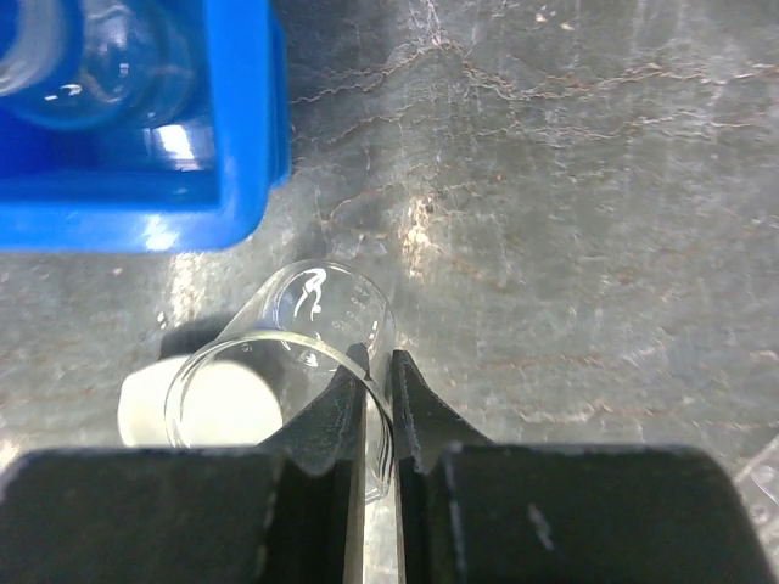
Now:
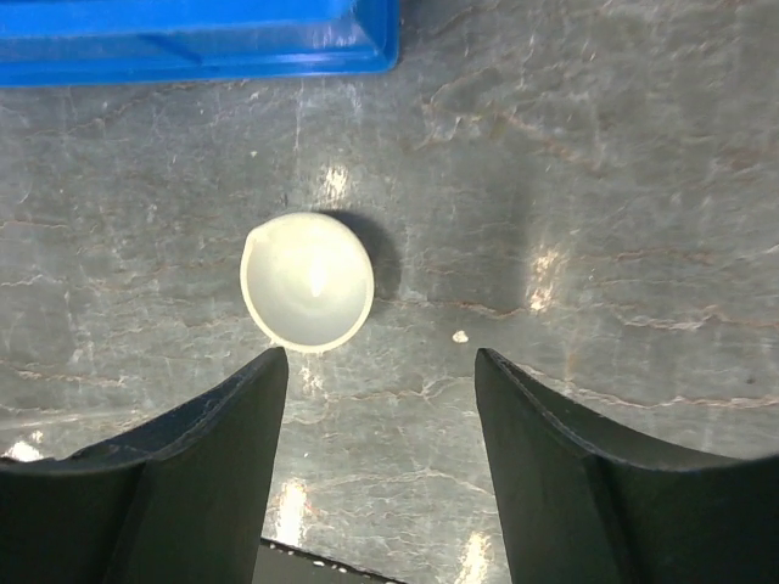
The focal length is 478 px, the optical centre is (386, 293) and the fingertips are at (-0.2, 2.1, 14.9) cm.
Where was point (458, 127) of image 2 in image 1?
[361, 244]
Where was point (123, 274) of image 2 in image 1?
out of view
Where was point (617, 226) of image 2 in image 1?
[521, 337]
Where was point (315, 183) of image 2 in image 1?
[201, 303]
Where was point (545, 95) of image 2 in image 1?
[452, 214]
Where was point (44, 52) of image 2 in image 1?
out of view
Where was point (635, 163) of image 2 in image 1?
[538, 280]
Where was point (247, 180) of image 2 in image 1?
[112, 301]
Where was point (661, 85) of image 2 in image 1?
[562, 208]
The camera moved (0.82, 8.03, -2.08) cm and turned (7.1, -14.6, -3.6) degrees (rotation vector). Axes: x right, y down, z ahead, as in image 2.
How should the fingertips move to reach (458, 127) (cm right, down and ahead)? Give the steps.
Match in image 1: (361, 244)
Lens distortion: small
Corrected for the turn = (361, 244) rotated by (-7.1, 14.6, 3.6) degrees = (485, 306)
Parallax in y = 306 - 127 = 179 px
Pixels from centre = 306 - 293 = 13 px
Depth = (focal length * move down - pixels from centre * move ahead) / parallax = (478 * 8.03 - 13 * (-2.08)) / 179 = (3838.34 - (-27.04)) / 179 = 3865.38 / 179 = 21.6 cm
Right of the camera = (x - centre x) * depth / focal length = (458 - 386) * 21.6 / 478 = 3.3 cm
Down from the camera = (y - centre y) * depth / focal length = (127 - 293) * 21.6 / 478 = -7.5 cm
From the fingertips = (right, down, depth) - fingertips = (3.3, -7.5, 21.6) - (-0.2, 2.1, 14.9) = (3.5, -9.6, 6.7) cm
Would closing now pinch that exact spot? no
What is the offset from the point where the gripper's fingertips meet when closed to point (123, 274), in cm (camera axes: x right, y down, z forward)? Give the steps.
Match in image 1: out of view, so can't triangulate
Depth by eye: about 26.3 cm
Right of the camera: about -14.7 cm
Down from the camera: about -1.0 cm
From the fingertips = (right, down, depth) - fingertips = (-14.7, -1.0, 26.3) - (-0.2, 2.1, 14.9) = (-14.5, -3.1, 11.4) cm
Would closing now pinch that exact spot? no
